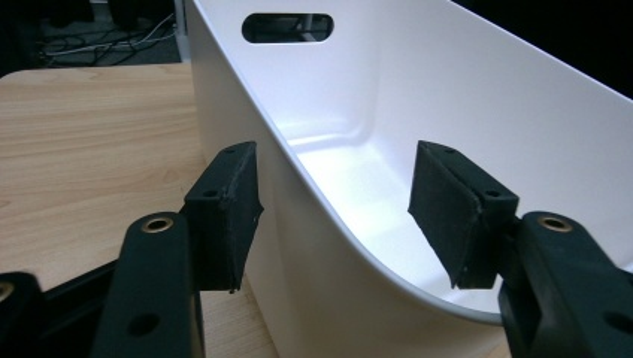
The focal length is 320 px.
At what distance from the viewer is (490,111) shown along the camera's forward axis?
23.7 centimetres

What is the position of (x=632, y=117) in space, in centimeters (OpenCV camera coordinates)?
(16.9, -3.3, 17.2)

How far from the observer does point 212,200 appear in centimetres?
7.4

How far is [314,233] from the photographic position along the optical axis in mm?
93

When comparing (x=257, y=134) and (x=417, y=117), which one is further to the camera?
(x=417, y=117)

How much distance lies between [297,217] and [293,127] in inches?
9.09

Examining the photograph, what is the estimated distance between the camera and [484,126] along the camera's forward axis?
0.794ft

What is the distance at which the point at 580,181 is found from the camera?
0.19 metres

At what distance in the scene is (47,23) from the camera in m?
1.57

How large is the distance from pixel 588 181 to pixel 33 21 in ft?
6.41

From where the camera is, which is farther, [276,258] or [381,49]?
[381,49]

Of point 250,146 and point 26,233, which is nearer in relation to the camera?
point 250,146

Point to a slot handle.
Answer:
(288, 27)

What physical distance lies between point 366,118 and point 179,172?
0.610 feet

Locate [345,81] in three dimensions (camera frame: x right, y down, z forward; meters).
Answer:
(0.031, -0.097, 0.323)

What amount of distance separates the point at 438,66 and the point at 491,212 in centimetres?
22.8

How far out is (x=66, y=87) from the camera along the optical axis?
0.31m

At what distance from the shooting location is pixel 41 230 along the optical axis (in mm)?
207
